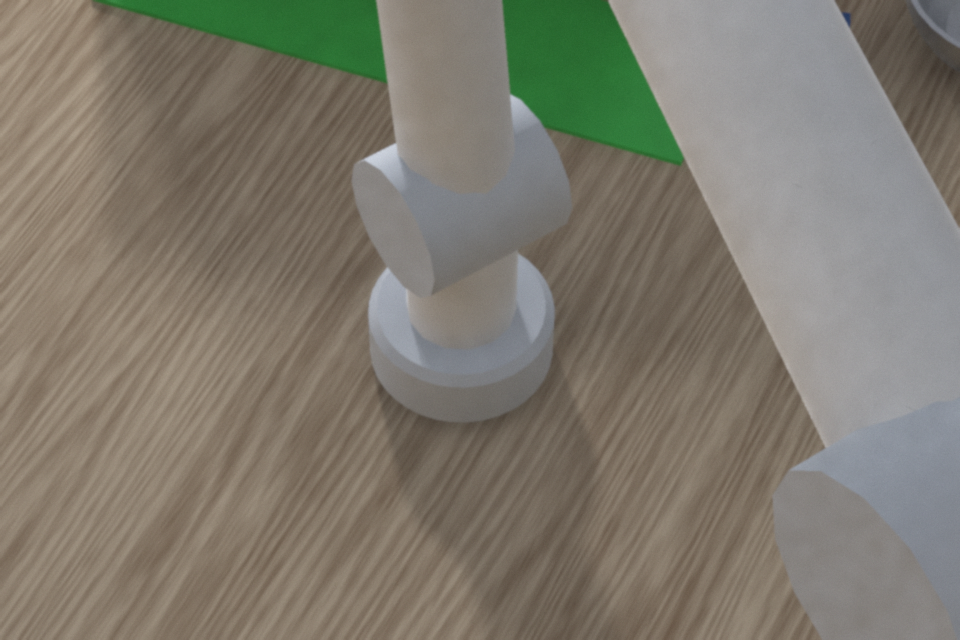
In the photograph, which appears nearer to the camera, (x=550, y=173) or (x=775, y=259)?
(x=775, y=259)

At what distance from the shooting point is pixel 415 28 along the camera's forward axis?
866 millimetres

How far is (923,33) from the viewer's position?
44.15 inches

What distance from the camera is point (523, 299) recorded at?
1.022m

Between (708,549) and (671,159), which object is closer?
(708,549)

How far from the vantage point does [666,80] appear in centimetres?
54.6

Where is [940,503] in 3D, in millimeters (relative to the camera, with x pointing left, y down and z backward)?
(-91, 36, -462)

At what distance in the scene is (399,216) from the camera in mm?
933

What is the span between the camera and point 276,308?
106.2 cm

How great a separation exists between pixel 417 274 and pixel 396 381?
0.084m

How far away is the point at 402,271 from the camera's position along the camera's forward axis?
3.151ft

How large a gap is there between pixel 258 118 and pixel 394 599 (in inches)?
10.86

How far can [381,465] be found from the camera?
1.012m

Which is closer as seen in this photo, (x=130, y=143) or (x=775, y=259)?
(x=775, y=259)

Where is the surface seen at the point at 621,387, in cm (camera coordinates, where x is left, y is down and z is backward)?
(-6.3, 3.0, -103.7)

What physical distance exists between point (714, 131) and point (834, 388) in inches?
2.73

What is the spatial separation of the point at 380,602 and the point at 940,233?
504 mm

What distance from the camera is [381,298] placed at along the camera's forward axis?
1022mm

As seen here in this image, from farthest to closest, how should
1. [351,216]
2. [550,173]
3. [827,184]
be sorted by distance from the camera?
[351,216]
[550,173]
[827,184]

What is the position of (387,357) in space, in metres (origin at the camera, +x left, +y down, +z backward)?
(0.040, 0.016, -1.008)

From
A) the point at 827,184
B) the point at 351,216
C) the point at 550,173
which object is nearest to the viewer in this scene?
the point at 827,184

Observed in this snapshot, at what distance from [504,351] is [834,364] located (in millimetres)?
511

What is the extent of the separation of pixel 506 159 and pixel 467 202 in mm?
23
